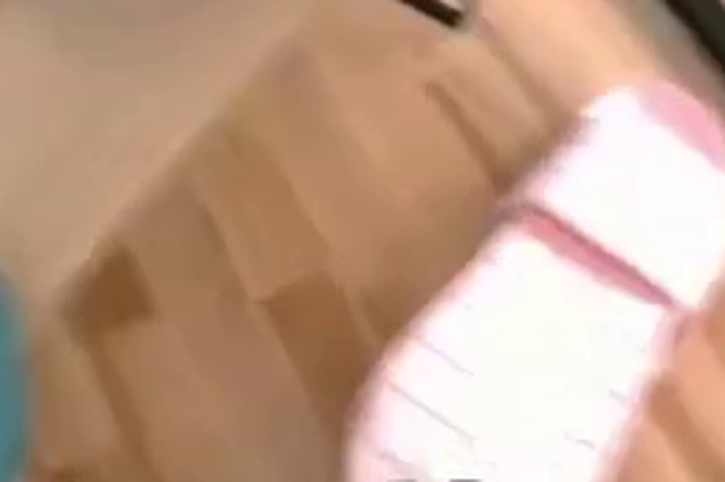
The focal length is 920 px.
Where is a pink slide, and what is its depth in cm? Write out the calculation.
Pixel: (557, 317)
Edge pixels: (455, 277), (636, 420)
Size in the image = sqrt((636 - 455)^2 + (420 - 277)^2) = 231 px
Real size ≈ 9.5 cm
Distance from the camera = focal length * real size / size in the image = 920 * 9.5 / 231 = 37.8 cm
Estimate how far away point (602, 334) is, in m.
0.382
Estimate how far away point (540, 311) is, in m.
0.384
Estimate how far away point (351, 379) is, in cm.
43.9
